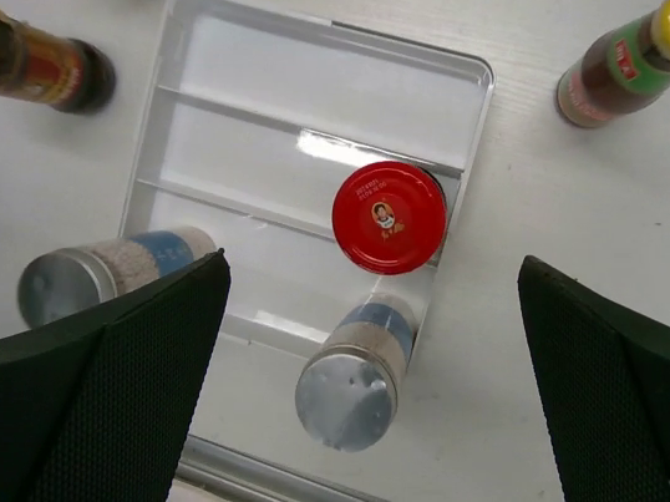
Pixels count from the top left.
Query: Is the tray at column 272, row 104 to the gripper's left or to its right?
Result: left
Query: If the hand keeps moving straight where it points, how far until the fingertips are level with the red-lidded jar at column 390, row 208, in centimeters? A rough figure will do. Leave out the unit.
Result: 10
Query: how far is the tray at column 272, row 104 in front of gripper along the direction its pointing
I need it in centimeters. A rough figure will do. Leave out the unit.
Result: 26
